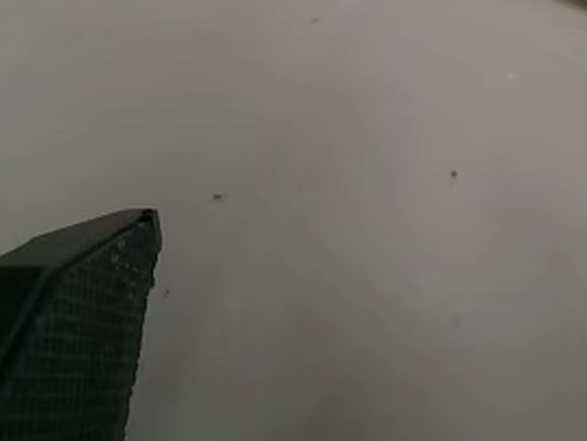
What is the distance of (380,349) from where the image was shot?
14.7 centimetres

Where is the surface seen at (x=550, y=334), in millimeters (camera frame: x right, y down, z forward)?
(45, 20, 149)

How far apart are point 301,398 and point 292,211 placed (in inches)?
1.49

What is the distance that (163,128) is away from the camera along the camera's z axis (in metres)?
0.175

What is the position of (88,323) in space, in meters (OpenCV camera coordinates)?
(-0.019, 0.009, 0.083)

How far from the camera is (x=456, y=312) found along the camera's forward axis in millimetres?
152

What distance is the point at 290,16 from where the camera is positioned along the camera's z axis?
0.199 m

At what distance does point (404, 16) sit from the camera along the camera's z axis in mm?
202

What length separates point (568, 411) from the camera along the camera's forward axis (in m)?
0.138

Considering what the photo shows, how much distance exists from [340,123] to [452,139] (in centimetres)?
2.4

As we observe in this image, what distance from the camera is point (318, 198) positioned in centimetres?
16.6

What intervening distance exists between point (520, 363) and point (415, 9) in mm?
95

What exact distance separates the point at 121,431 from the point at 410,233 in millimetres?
84

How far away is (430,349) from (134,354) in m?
0.066

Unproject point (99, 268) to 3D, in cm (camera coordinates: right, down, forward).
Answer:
(-1.8, 0.4, 8.6)

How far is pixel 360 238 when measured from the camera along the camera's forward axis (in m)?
0.161

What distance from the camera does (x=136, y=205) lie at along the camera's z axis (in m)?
0.162

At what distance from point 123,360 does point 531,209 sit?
0.333ft

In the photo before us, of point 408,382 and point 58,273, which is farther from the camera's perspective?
point 408,382

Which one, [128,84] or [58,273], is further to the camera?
[128,84]
